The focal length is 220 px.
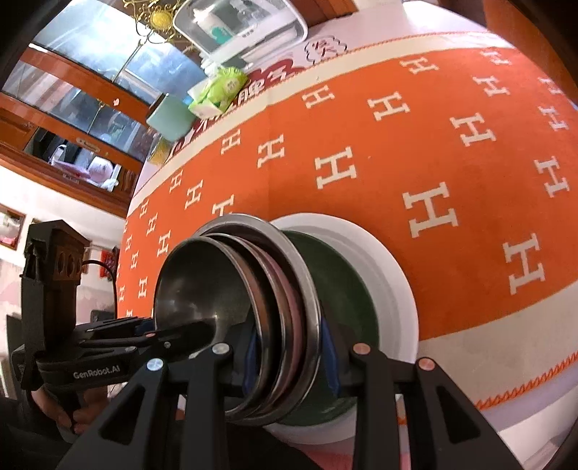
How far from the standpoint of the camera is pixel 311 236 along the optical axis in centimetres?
16.5

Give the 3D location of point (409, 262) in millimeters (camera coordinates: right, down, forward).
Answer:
(99, 11, 165)

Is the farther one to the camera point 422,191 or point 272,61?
point 272,61

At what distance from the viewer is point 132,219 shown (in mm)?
556

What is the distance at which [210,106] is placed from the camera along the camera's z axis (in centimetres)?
39.7

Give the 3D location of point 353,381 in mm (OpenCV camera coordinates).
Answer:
(22, 47, 65)

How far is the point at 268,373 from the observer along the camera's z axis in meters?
0.093

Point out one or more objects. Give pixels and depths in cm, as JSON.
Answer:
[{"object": "green bowl", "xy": [343, 289], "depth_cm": 14.9}, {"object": "white plate", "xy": [390, 274], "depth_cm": 15.5}]

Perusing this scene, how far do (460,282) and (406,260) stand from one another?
52 mm

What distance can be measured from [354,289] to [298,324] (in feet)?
0.191

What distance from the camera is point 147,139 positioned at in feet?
2.542

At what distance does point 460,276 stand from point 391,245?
68 mm

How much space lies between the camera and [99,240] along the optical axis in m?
1.262

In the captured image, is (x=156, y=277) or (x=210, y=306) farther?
(x=156, y=277)

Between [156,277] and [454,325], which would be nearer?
[454,325]

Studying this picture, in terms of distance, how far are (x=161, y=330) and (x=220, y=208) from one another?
8.46 inches

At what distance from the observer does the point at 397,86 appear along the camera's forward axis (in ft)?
0.686

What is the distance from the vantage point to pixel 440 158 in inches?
6.53
